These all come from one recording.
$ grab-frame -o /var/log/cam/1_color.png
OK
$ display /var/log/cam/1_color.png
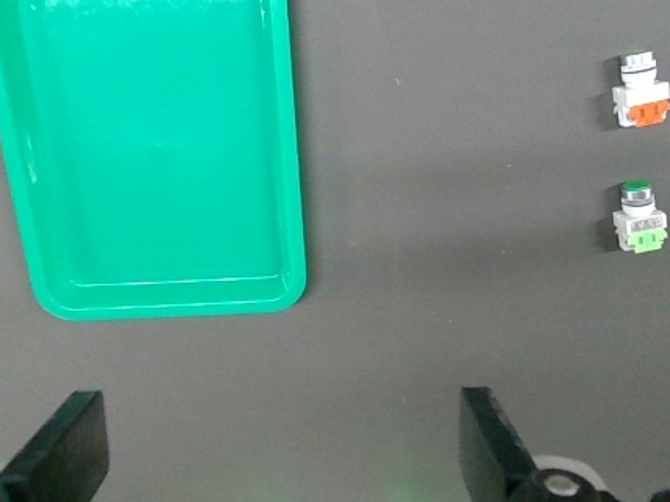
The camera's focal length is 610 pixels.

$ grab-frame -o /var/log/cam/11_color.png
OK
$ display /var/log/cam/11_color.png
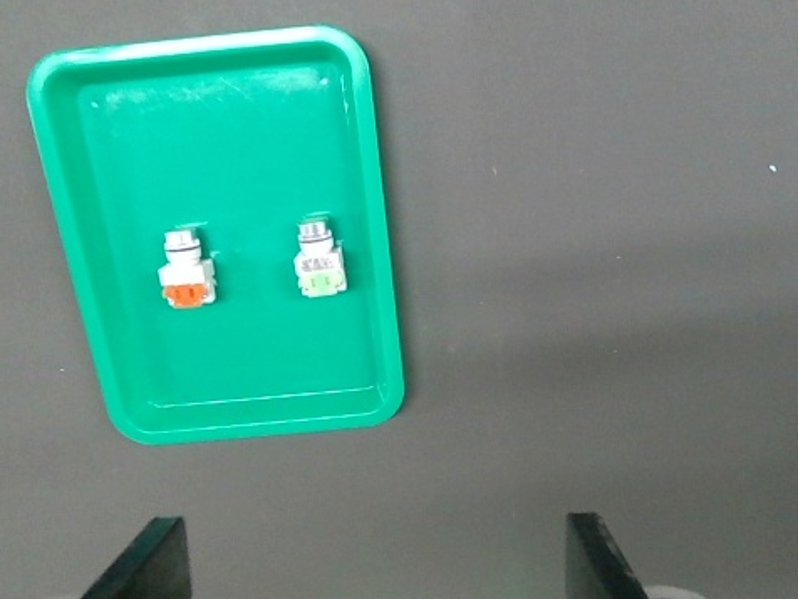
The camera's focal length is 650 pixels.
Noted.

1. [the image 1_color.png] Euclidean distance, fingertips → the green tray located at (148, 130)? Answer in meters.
0.447m.
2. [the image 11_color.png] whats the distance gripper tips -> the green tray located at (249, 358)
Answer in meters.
0.450m.
